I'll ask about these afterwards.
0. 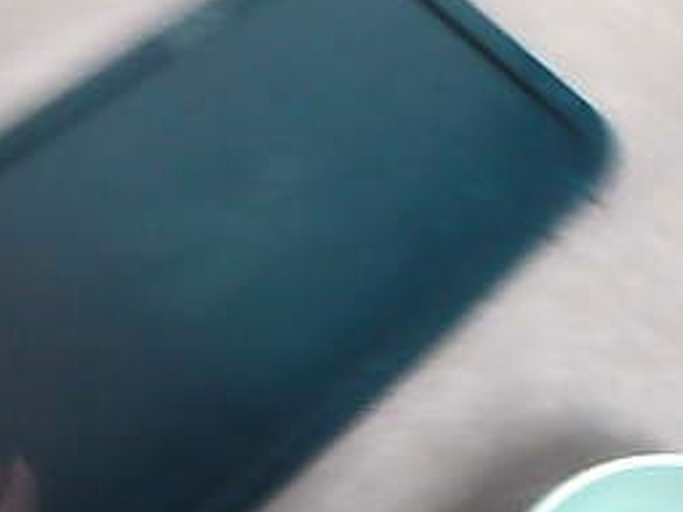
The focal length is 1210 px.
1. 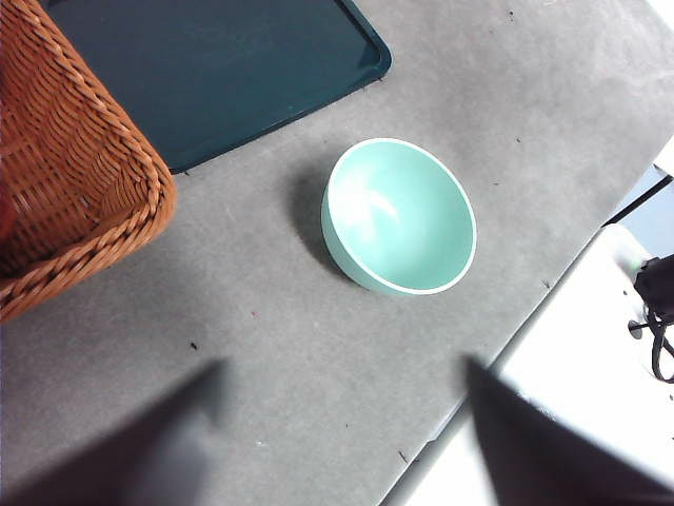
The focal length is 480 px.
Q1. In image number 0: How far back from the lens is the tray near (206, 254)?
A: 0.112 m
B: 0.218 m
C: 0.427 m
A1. C

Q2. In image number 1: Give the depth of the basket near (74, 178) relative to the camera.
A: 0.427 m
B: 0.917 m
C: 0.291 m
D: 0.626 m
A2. C

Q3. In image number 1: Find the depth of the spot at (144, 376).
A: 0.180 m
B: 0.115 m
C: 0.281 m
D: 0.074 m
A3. C

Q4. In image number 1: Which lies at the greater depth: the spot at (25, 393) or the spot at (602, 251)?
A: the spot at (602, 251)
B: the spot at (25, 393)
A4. A

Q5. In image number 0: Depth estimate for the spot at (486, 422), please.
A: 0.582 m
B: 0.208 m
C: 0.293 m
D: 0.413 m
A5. D

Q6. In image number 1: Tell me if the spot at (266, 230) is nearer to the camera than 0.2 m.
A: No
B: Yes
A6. A

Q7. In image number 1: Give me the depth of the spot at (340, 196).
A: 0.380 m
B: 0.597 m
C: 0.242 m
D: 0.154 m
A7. A

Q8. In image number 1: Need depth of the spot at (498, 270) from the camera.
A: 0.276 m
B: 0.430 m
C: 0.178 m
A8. B

